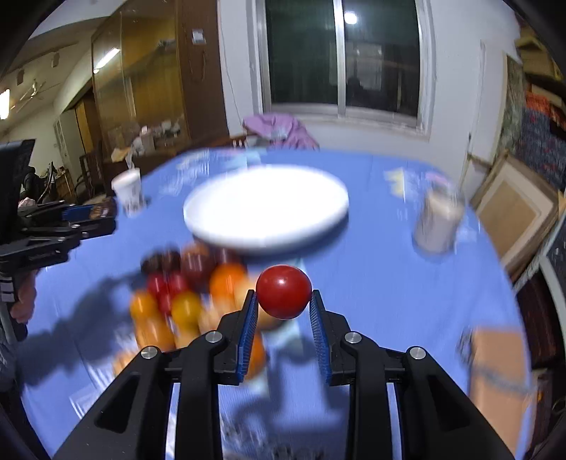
Q: What's the depth of the spot at pixel (423, 127) in this frame?
A: 104.7 cm
Q: What's the distance to the spot at pixel (203, 110) from the camera position?
A: 114.4 cm
Q: The spot at pixel (344, 75) is how far from the camera?
A: 105.0 cm
Q: Range to the spot at pixel (187, 161)?
A: 62.2 cm
Q: Can you tell how far the spot at pixel (230, 363) is from the camera?
A: 6.6 cm
Q: how far apart the spot at pixel (203, 110) and the spot at pixel (344, 75)
A: 93.2 cm
Q: How distant is the spot at pixel (423, 127) from the spot at pixel (230, 363)?
A: 154.6 cm
